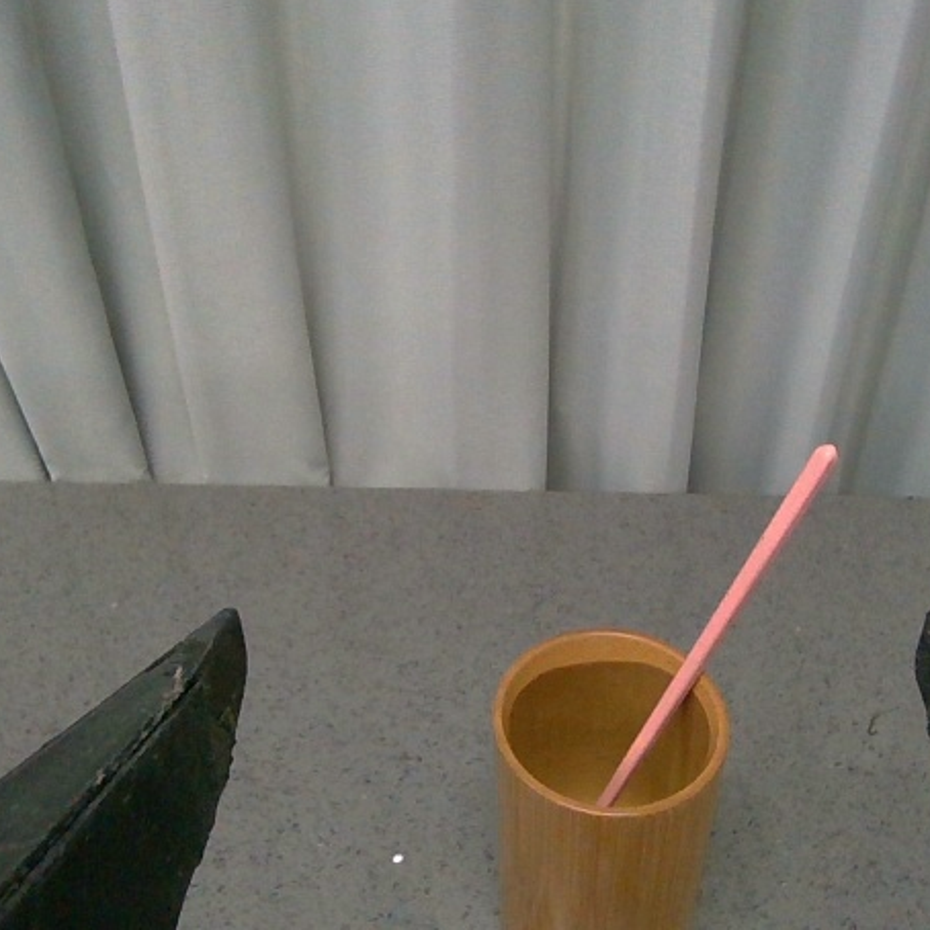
From the fingertips, the distance to the wooden holder at <611, 787> comes to 9.4 in.
